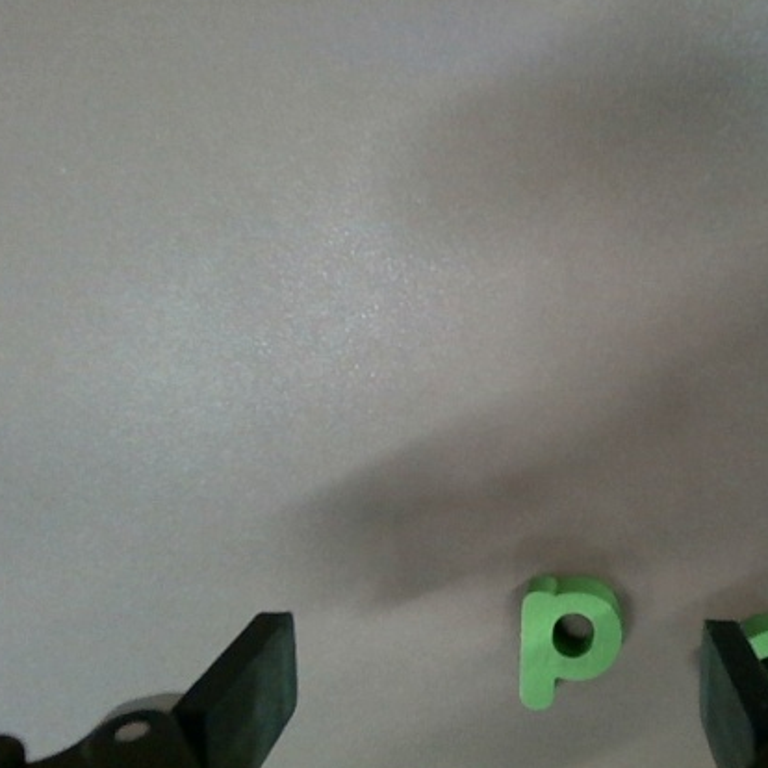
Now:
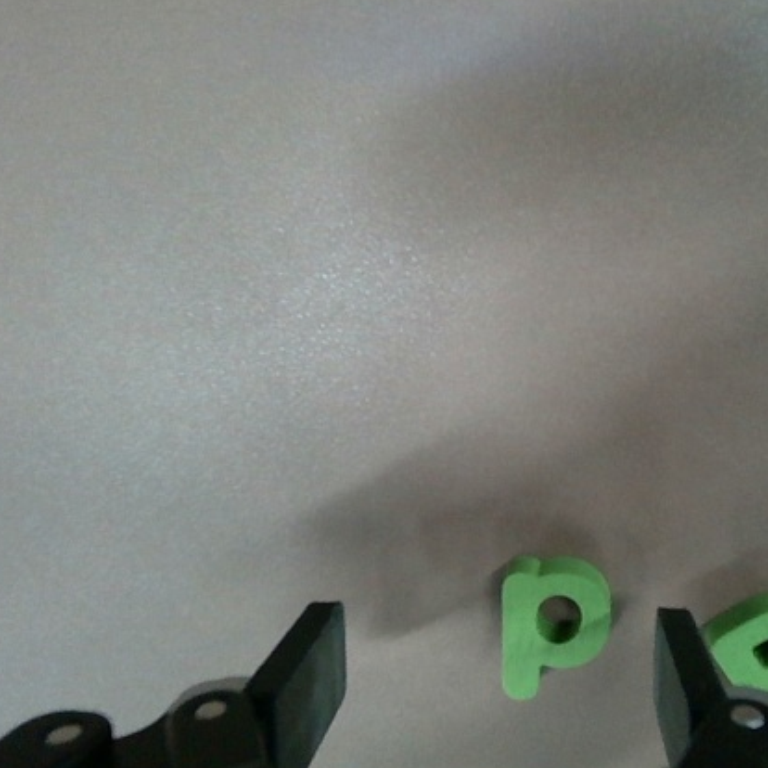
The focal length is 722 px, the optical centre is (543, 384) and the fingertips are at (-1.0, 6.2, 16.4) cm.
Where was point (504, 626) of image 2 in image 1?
[522, 639]
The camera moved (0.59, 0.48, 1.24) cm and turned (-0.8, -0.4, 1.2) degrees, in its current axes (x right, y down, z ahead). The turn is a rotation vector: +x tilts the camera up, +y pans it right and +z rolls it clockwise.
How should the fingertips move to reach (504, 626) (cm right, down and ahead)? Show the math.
Match in image 1: (522, 639)
Lens distortion: small
Corrected for the turn = (522, 639) rotated by (0.8, 0.4, -1.2) degrees = (532, 628)
Disparity in x = 532 - 504 = 28 px
Pixels from centre = 532 - 543 = -11 px
Depth = (focal length × move right - pixels from centre × move ahead) / disparity = (722 × 0.59 - (-11) × 1.24) / 28 = (425.98 - (-13.64)) / 28 = 439.62 / 28 = 15.7 cm
Right of the camera = (x - centre x) × depth / focal length = (504 - 543) × 15.7 / 722 = -0.8 cm
Down from the camera = (y - centre y) × depth / focal length = (626 - 384) × 15.7 / 722 = 5.3 cm
From the fingertips = (right, down, depth) - fingertips = (-0.8, 5.3, 15.7) - (-1.0, 6.2, 16.4) = (0.2, -0.9, -0.7) cm
Between the fingers? yes
